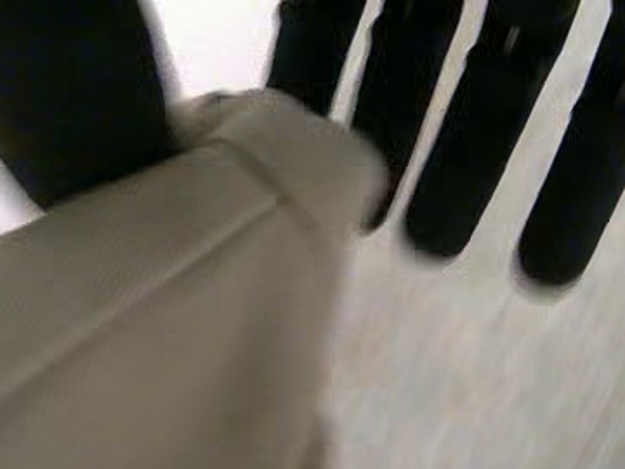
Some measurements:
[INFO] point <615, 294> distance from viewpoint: 24.9in.
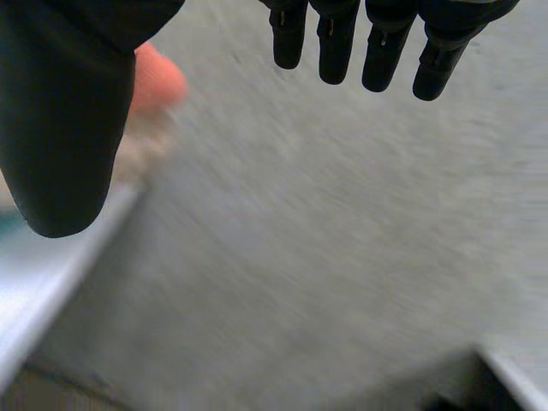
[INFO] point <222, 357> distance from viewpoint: 34.7in.
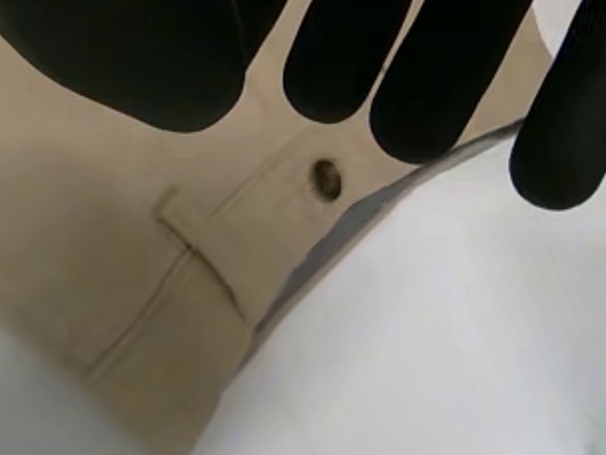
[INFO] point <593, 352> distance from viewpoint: 16.9in.
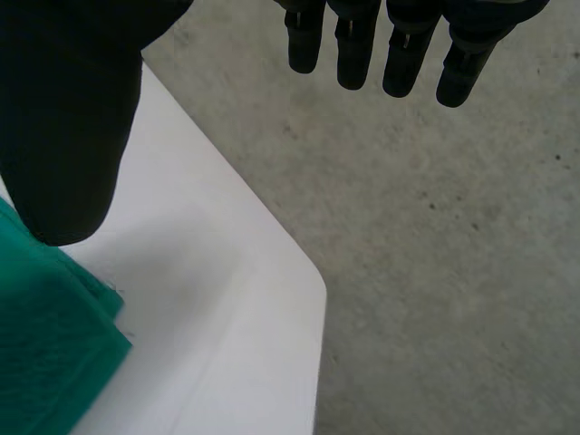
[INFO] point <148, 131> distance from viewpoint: 16.6in.
